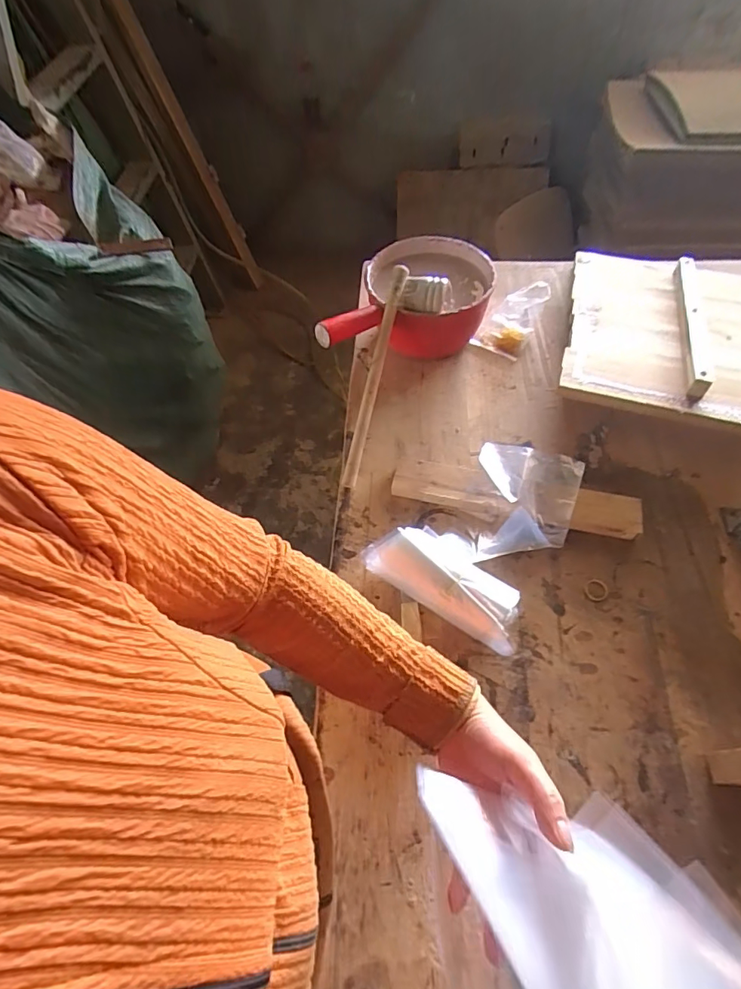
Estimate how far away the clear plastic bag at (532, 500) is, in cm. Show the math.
Endpoints: (491, 442), (491, 558)
Actual size ≈ 14.1 cm
Size in the image = 558 − 442 = 116 px
Focal length ≈ 480 px
Distance from the camera = focal length × actual size ÷ size in the image = 480 × 14.1 ÷ 116 = 58.3 cm
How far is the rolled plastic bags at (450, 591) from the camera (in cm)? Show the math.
Endpoints: (363, 552), (514, 651)
Actual size ≈ 20.1 cm
Size in the image = √((514 − 363)² + (651 − 552)²) = 181 px
Distance from the camera = focal length × actual size ÷ size in the image = 480 × 20.1 ÷ 181 = 53.3 cm
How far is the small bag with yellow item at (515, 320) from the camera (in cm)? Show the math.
Endpoints: (541, 280), (492, 353)
Actual size ≈ 13.8 cm
Size in the image = √((541 − 492)² + (353 − 280)²) = 88 px
Distance from the camera = focal length × actual size ÷ size in the image = 480 × 13.8 ÷ 88 = 75.3 cm
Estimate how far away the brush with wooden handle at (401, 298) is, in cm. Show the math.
Endpoints: (401, 264), (340, 496)
Actual size ≈ 31.8 cm
Size in the image = √((401 − 340)² + (496 − 264)²) = 240 px
Distance from the camera = focal length × actual size ÷ size in the image = 480 × 31.8 ÷ 240 = 63.6 cm
